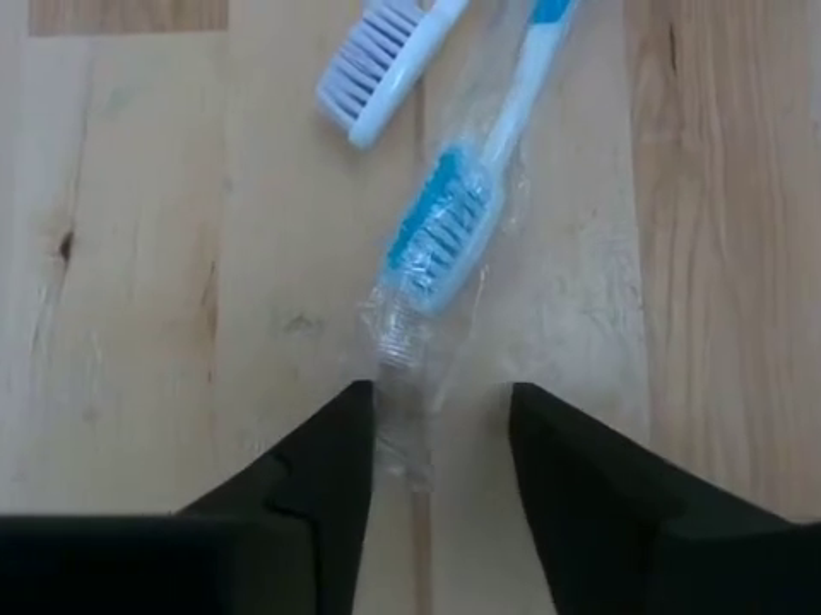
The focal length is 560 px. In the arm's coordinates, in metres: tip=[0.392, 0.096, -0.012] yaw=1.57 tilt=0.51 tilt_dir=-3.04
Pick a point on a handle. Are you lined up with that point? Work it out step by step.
Handle: pixel (498, 156)
Where the gripper would land: (443, 402)
Gap right in the image ≈ 0.012 m
Gap up in the image ≈ 0.051 m
Image right, in the arm's axes = (cos(yaw), sin(yaw)) = (cos(1.57), sin(1.57)) = (0.001, 1.000)
Image up, in the arm's axes = (-sin(yaw), cos(yaw)) = (-1.000, 0.001)
Move = gap right × image right + gap up × image up = 0.012 × (0.001, 1.000) + 0.051 × (-1.000, 0.001) = (-0.051, 0.012) m
Goal = tip + move = (0.392, 0.096) + (-0.051, 0.012) = (0.341, 0.108) m
Distance to move = √((-0.051)² + 0.012²) = 0.052 m
Lined up (within 0.02 m)? 0.052 ≥ 0.02, so no
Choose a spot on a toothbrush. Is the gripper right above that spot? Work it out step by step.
Toothbrush: pixel (392, 45)
Where the gripper would land: (443, 402)
Gap right in the image ≈ -0.009 m
Gap up in the image ≈ 0.071 m
Image right, in the arm's axes = (cos(yaw), sin(yaw)) = (cos(1.57), sin(1.57)) = (0.001, 1.000)
Image up, in the arm's axes = (-sin(yaw), cos(yaw)) = (-1.000, 0.001)
Move = gap right × image right + gap up × image up = -0.009 × (0.001, 1.000) + 0.071 × (-1.000, 0.001) = (-0.071, -0.009) m
Goal = tip + move = (0.392, 0.096) + (-0.071, -0.009) = (0.321, 0.087) m
Distance to move = √((-0.071)² + (-0.009)²) = 0.072 m
Lined up (within 0.02 m)? 0.072 ≥ 0.02, so no
